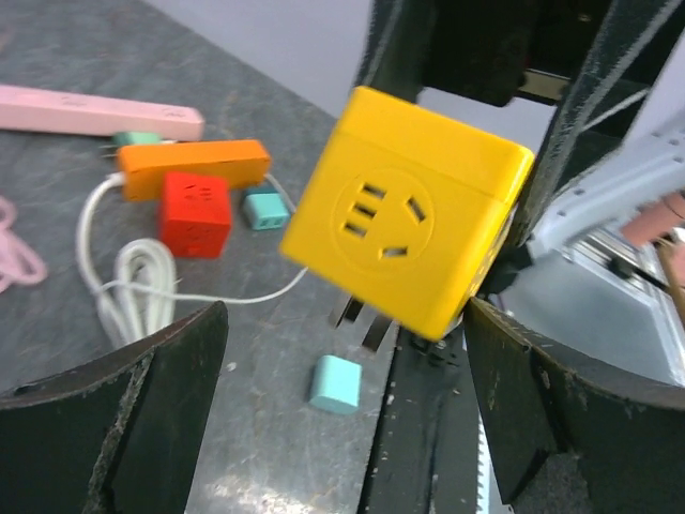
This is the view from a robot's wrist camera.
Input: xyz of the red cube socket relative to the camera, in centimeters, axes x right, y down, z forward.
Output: (-14.1, -5.2, 38.8)
